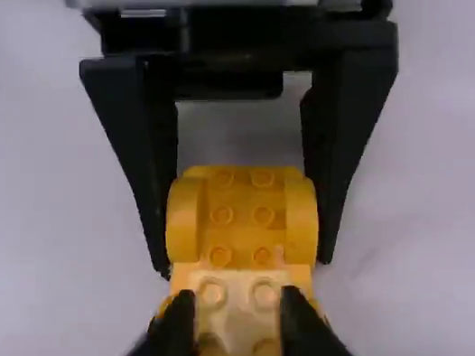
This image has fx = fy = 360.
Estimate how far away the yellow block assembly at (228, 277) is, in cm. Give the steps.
Physical span ≈ 4.5 cm
Endpoints: (172, 277), (311, 277)
Span in pixels = 311 - 172 = 139 px
Depth = focal length × physical span / span in pixels = 360 × 4.5 / 139 = 11.7 cm
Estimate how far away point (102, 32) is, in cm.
11.7
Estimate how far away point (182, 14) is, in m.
0.106
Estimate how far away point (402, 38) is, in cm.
20.5
